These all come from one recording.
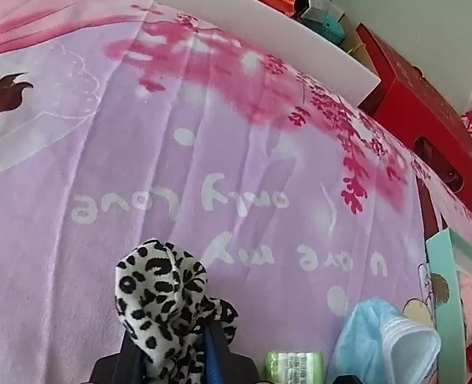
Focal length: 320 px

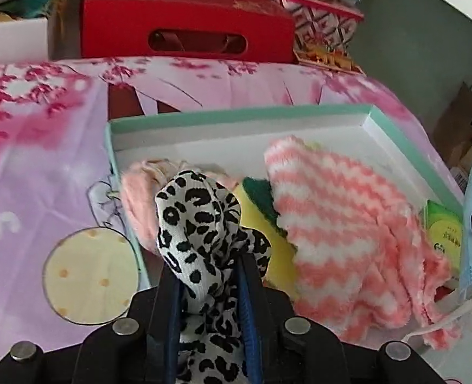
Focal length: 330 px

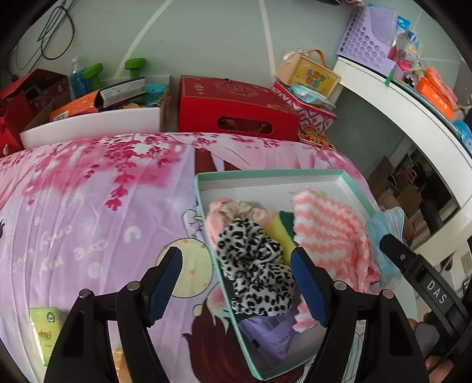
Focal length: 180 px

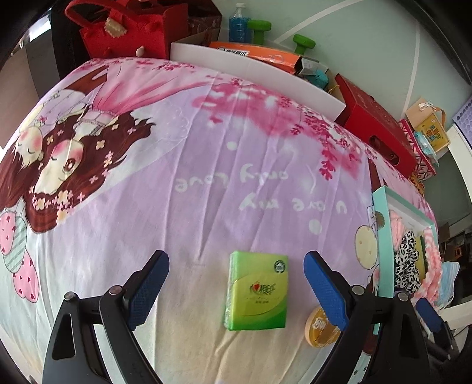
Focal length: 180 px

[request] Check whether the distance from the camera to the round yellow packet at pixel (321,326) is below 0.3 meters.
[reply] yep
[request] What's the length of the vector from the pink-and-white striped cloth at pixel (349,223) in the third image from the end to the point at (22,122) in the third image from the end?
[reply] roughly 0.263 meters
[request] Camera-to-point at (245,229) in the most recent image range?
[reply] roughly 0.169 meters
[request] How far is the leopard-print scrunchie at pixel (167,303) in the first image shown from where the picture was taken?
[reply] roughly 0.098 meters
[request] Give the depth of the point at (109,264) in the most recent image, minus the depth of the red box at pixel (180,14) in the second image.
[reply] -0.287 meters
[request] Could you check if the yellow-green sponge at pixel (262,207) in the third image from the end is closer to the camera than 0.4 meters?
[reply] yep
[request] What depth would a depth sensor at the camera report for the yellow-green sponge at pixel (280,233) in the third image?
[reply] roughly 0.162 meters
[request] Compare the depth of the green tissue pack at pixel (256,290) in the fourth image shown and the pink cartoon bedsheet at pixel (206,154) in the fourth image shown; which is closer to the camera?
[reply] the green tissue pack
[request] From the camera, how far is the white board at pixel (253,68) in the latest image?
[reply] roughly 0.292 meters
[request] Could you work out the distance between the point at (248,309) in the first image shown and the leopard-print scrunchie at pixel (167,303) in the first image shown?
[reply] roughly 0.061 meters
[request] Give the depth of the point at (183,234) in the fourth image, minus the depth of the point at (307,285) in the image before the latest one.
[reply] 0.074 meters
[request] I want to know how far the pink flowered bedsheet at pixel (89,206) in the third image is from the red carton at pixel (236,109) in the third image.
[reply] roughly 0.370 meters
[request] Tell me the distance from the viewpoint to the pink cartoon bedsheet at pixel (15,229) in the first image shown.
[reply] roughly 0.113 meters
